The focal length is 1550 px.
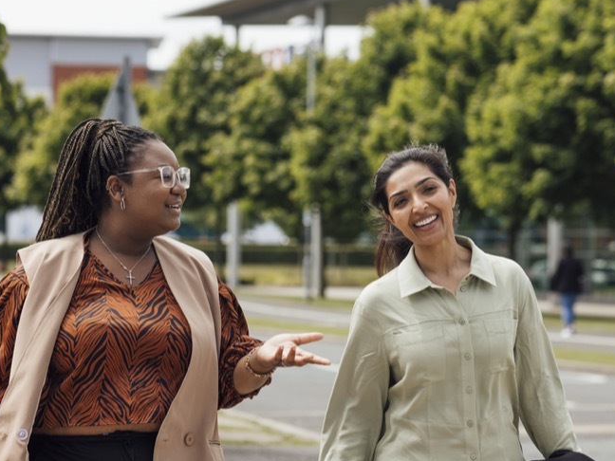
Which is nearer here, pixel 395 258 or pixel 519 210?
pixel 395 258

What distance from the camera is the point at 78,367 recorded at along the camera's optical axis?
3.58 meters

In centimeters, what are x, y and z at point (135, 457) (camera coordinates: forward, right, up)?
(359, -40, -53)

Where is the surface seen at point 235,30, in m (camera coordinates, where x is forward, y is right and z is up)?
(69.66, -3.20, 8.92)

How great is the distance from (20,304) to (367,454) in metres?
1.06

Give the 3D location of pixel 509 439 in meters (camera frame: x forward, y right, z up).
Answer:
(4.06, 0.53, -0.55)

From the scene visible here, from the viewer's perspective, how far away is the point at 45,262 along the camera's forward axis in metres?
3.69

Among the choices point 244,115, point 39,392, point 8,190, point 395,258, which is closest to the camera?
point 39,392

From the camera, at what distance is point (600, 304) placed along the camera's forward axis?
50.4 metres

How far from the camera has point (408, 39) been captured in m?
46.8

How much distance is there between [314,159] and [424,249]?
140 ft

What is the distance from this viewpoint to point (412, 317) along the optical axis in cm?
407

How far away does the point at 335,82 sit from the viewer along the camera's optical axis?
1927 inches

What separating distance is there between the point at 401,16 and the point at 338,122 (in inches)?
146

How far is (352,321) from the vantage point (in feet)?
13.8

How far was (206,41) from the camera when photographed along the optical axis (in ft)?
198

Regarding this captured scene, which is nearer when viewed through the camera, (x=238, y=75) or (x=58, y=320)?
(x=58, y=320)

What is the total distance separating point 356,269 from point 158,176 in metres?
70.7

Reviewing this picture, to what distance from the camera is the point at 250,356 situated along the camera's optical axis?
12.4ft

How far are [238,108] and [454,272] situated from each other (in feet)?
160

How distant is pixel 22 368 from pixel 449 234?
1247 mm

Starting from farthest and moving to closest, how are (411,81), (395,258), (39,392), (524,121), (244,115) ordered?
1. (244,115)
2. (411,81)
3. (524,121)
4. (395,258)
5. (39,392)

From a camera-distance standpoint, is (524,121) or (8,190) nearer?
(524,121)
